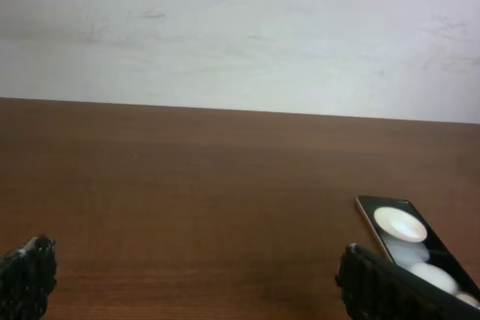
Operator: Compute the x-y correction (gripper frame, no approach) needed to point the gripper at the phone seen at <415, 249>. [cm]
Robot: Move 23 centimeters to the right and 17 centimeters down.
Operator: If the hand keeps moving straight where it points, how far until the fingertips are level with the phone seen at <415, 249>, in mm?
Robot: Around 177 millimeters forward.
